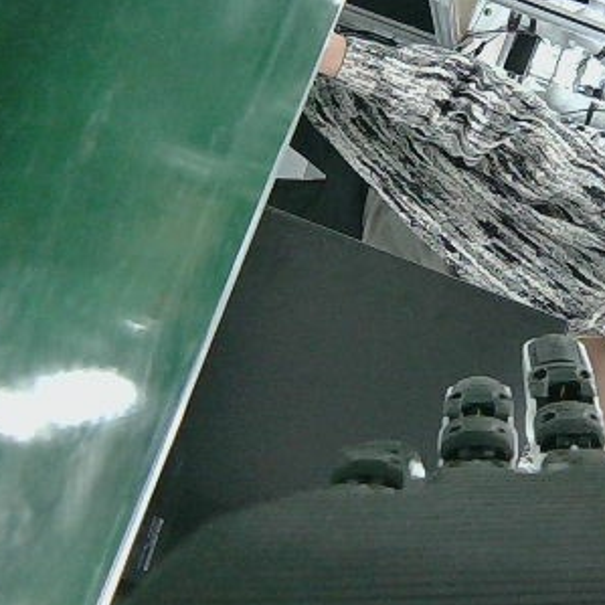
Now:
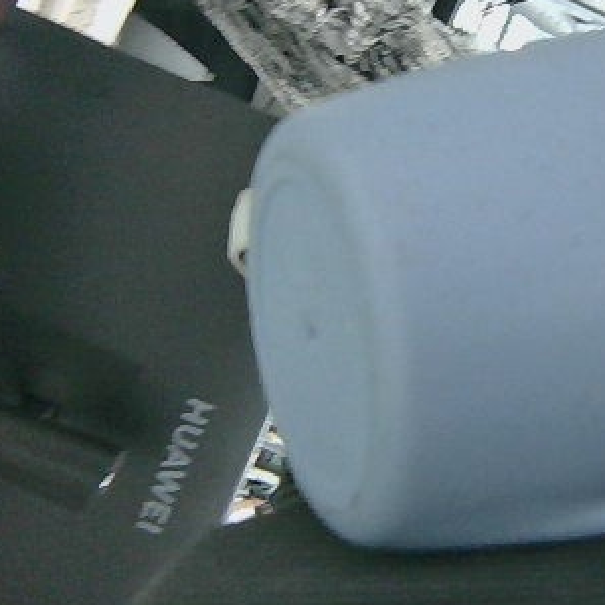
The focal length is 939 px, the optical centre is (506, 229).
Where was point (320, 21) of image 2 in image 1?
[437, 123]
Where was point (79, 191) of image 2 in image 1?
[253, 370]
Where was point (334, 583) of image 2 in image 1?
on the gripper
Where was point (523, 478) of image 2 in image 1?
out of view
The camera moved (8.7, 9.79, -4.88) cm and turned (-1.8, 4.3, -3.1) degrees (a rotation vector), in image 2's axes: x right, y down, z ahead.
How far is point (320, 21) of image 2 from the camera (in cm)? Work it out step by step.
In image 1: (437, 123)
Lens distortion: small
With the camera's turn undone = (437, 123) rotated by (1.8, -4.3, 3.1) degrees = (372, 86)
Shift in y = 86 - 21 = 65 px
Pixels from centre = 86 - 229 = -143 px
Depth = (focal length · move down - pixels from centre · move ahead) / shift = (939 · 9.79 - (-143) · (-4.88)) / 65 = (9192.81 - 697.84) / 65 = 8494.97 / 65 = 130.7 cm
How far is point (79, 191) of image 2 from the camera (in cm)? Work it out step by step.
In image 1: (253, 370)
Lens distortion: small
With the camera's turn undone = (253, 370) rotated by (1.8, -4.3, 3.1) degrees = (170, 327)
Shift in y = 327 - 191 = 136 px
Pixels from centre = 327 - 229 = 98 px
Depth = (focal length · move down - pixels from centre · move ahead) / shift = (939 · 9.79 - 98 · (-4.88)) / 136 = (9192.81 - (-478.24)) / 136 = 9671.05 / 136 = 71.1 cm
